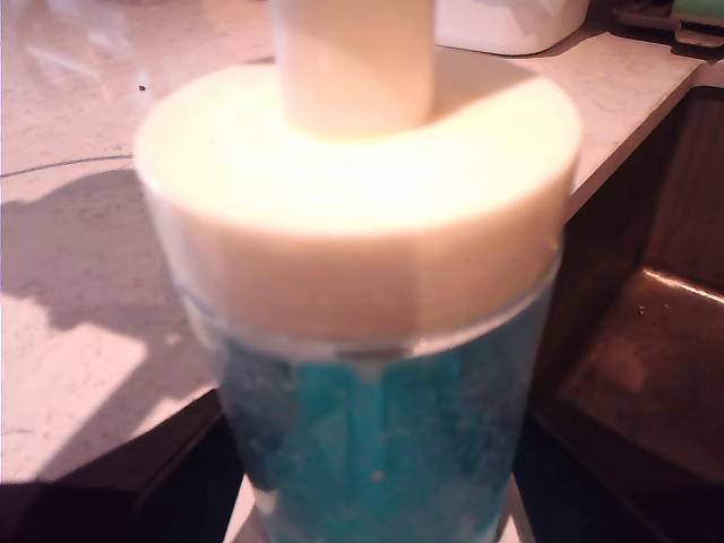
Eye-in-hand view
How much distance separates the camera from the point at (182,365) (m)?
Roughly 0.19 m.

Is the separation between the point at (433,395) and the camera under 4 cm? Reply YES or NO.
NO.

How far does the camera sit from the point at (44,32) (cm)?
Roughly 59 cm.

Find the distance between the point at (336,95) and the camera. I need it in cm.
Roughly 6 cm.

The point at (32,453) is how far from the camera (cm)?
Roughly 17 cm.

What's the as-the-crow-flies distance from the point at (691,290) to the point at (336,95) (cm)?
Roughly 55 cm.

